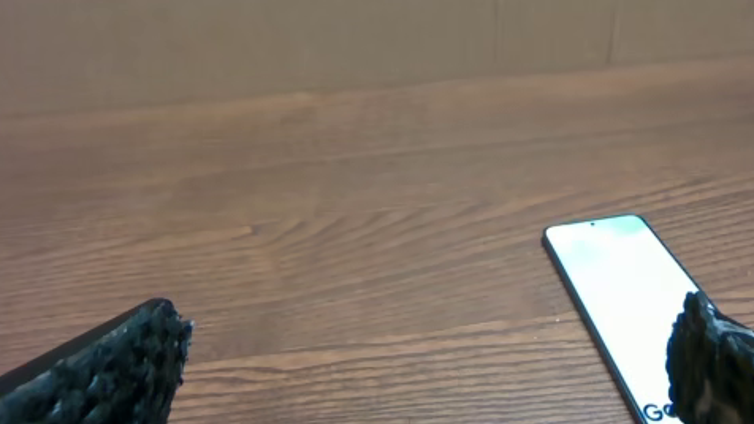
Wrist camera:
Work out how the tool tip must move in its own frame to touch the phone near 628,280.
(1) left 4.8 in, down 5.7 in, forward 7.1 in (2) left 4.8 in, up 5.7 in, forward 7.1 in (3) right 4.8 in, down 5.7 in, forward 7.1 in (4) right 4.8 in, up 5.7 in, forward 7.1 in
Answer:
3
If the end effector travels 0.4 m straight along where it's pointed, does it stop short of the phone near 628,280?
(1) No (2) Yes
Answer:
1
